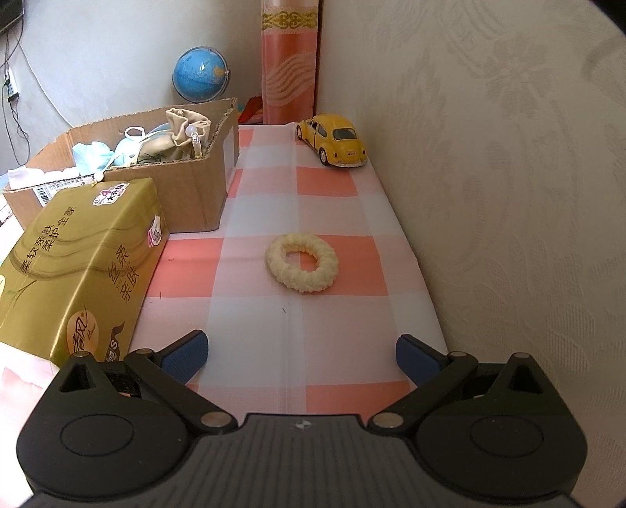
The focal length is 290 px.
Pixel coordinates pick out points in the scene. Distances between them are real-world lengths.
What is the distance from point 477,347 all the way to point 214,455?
0.14m

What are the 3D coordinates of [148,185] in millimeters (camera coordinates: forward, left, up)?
(161, 99, 52)

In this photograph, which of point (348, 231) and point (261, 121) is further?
point (261, 121)

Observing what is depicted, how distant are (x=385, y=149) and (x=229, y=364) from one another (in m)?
0.24

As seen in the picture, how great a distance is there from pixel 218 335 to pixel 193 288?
40 mm

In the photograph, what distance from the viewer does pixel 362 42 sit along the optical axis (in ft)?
0.95

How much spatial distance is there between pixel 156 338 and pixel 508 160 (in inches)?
8.17

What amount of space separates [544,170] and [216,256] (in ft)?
0.65

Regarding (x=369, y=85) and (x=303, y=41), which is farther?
(x=303, y=41)

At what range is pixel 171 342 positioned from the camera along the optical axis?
0.490 feet

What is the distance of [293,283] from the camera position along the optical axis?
6.74 inches

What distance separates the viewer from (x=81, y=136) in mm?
249

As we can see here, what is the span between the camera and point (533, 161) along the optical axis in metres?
0.09

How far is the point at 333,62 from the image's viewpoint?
467 mm

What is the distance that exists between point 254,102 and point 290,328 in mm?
1086

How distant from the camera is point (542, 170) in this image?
0.277 ft

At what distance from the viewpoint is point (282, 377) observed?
5.47 inches

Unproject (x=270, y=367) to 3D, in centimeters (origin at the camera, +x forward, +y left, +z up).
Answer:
(14.2, 1.7, -5.1)

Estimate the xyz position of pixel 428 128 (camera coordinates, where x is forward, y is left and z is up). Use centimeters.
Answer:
(17.8, -8.9, 9.9)

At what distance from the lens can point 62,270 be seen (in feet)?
0.34

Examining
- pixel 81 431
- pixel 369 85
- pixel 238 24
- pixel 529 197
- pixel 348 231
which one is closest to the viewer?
pixel 81 431

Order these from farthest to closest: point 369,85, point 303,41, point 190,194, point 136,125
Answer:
point 303,41 > point 369,85 > point 136,125 > point 190,194
